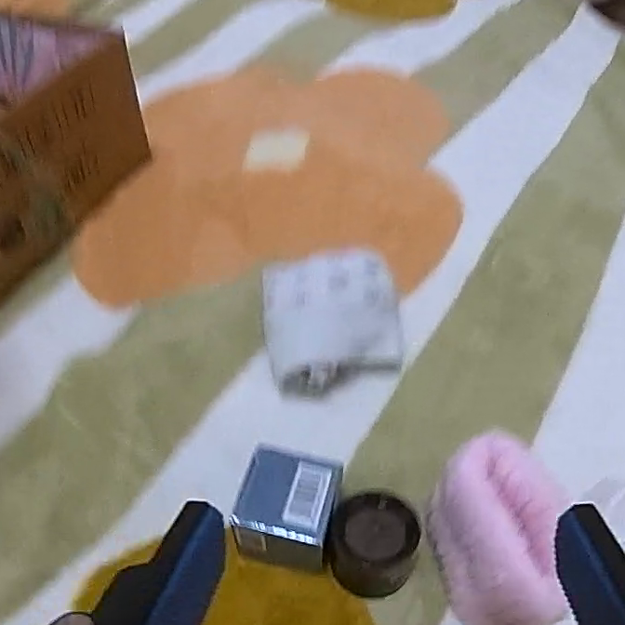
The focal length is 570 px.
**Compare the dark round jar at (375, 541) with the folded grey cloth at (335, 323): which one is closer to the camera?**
The dark round jar

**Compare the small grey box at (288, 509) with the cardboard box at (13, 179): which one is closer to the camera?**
The small grey box

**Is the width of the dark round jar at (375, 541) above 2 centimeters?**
Yes

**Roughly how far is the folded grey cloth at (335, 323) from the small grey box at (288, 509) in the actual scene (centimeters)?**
About 8.8 centimeters

